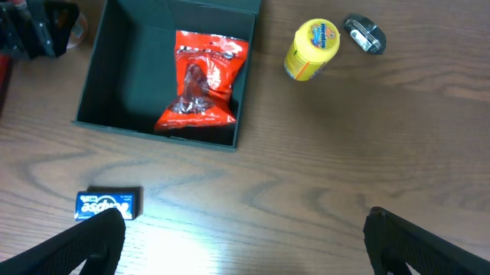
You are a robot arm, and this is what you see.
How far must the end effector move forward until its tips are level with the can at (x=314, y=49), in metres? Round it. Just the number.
0.25
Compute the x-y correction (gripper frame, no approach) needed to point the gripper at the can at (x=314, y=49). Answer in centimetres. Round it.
right by 9, then up by 4
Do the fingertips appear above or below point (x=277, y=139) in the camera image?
below
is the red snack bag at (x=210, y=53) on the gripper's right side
no
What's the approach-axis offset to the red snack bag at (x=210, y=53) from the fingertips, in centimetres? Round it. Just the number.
30
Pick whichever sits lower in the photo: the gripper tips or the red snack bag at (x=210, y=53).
the gripper tips
